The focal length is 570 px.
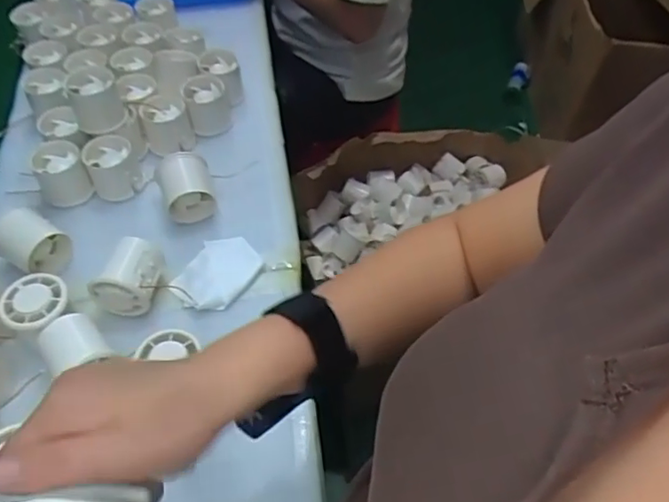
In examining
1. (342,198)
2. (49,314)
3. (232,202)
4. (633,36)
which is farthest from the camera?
(633,36)

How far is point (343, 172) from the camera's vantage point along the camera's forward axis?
3.870 feet

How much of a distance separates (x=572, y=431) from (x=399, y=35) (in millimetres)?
1063

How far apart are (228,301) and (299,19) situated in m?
0.67

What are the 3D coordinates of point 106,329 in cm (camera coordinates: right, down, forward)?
(-21.4, 7.3, 53.3)

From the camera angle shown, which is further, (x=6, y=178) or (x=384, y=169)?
(x=384, y=169)

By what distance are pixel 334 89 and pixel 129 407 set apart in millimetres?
901

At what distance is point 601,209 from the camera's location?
20.2 centimetres

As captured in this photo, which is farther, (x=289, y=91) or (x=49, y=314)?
(x=289, y=91)

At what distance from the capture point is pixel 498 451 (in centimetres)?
18.4

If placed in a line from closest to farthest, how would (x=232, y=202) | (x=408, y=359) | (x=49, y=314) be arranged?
(x=408, y=359), (x=49, y=314), (x=232, y=202)

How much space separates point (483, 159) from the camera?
1278mm

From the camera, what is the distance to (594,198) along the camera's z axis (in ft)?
0.68

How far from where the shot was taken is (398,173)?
124.7 cm

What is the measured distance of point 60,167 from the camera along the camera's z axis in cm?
62.3

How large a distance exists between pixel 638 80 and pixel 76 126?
159.2cm

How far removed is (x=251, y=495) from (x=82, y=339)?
0.20 meters

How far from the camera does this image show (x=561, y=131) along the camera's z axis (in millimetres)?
1756

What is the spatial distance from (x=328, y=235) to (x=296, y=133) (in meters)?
0.22

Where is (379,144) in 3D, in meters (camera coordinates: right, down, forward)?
(0.091, -0.218, 1.163)

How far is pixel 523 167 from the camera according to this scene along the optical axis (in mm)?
1229

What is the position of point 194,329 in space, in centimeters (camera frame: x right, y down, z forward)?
(-13.5, 7.6, 55.3)

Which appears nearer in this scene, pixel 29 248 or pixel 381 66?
pixel 29 248
